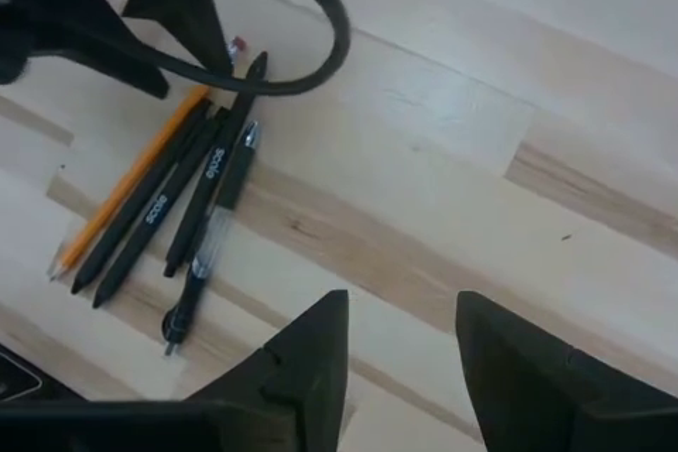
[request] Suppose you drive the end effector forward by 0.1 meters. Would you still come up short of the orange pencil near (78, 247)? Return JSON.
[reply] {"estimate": true}
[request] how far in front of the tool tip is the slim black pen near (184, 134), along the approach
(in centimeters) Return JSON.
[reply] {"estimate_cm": 18.4}
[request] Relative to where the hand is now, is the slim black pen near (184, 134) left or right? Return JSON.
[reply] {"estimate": "left"}
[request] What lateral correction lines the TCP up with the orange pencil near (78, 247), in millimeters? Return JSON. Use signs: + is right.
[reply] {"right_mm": -188}
